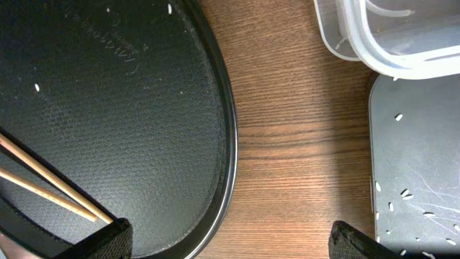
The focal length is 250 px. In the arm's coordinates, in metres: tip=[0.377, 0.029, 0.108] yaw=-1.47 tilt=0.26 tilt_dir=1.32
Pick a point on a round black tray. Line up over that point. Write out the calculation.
Round black tray: pixel (107, 97)
Spot straight below the gripper: (266, 136)
Error right in the picture ≈ -0.138 m
Error up in the picture ≈ 0.025 m
Picture right, in the arm's axes = (cos(yaw), sin(yaw)) = (cos(-1.47), sin(-1.47)) = (0.101, -0.995)
Picture up, in the arm's axes = (-sin(yaw), cos(yaw)) = (0.995, 0.101)
Move = error right × picture right + error up × picture up = -0.138 × (0.101, -0.995) + 0.025 × (0.995, 0.101) = (0.011, 0.140) m
New position = tip + move = (0.377, 0.029) + (0.011, 0.140) = (0.388, 0.169) m
Distance to move = √(0.011² + 0.140²) = 0.140 m
Already lined up (within 0.02 m)? 0.140 ≥ 0.02, so no
